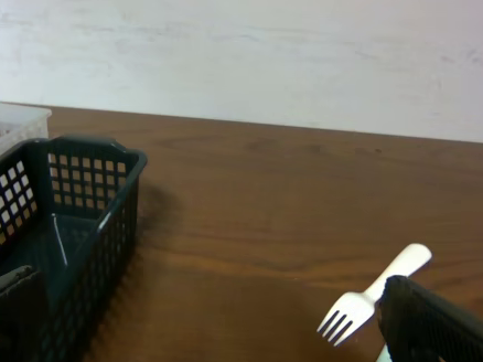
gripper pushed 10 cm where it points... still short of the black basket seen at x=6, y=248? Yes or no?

yes

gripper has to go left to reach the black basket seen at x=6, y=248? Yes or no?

yes

